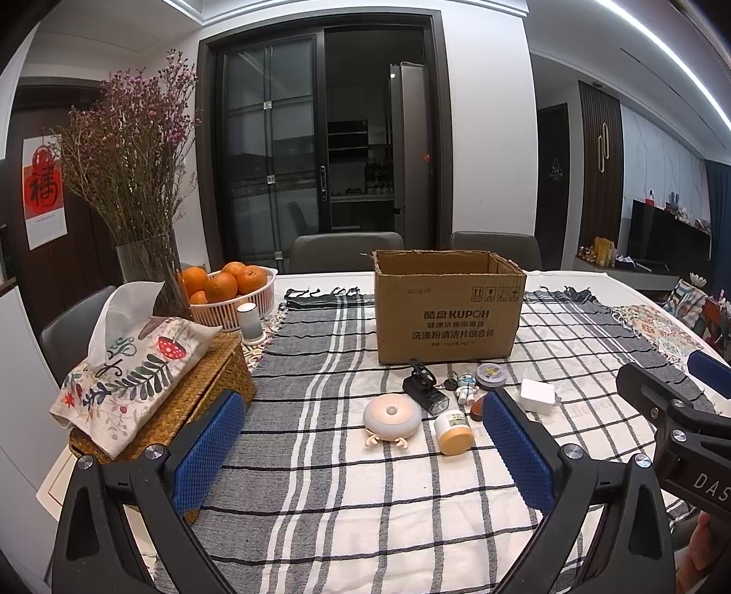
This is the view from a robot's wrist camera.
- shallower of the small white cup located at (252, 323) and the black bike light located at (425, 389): The black bike light
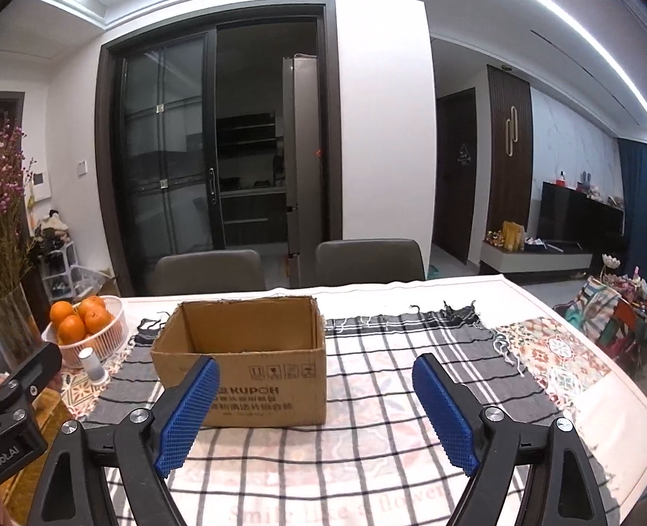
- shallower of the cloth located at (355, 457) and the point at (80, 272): The cloth located at (355, 457)
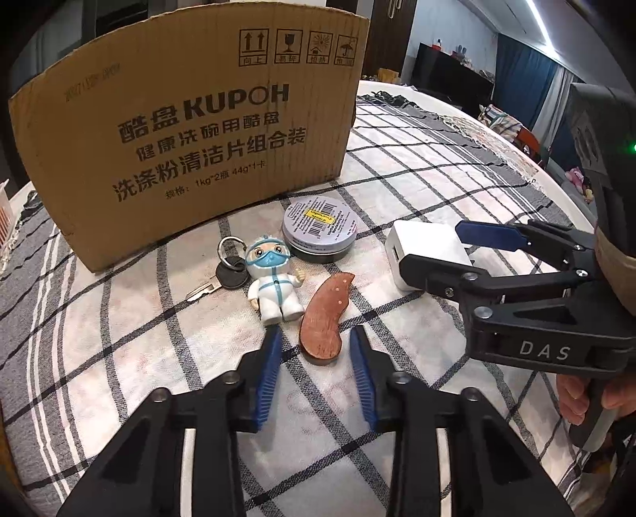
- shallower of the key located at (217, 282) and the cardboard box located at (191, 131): The cardboard box
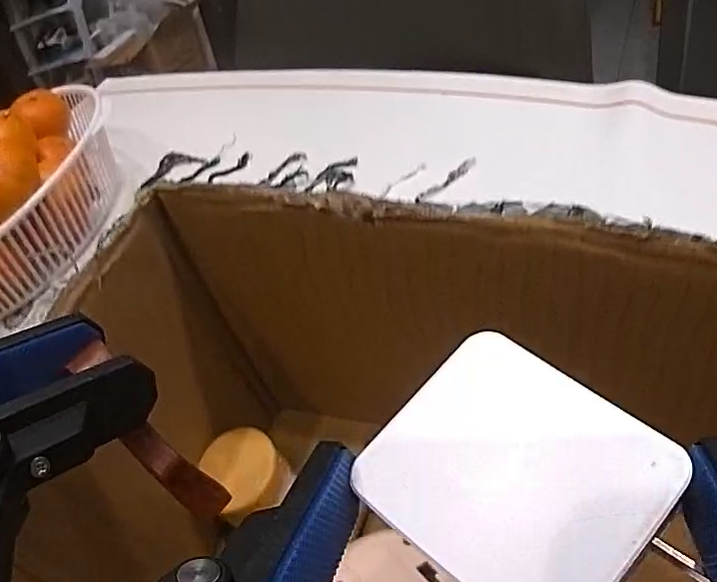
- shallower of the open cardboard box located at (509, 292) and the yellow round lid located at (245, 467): The open cardboard box
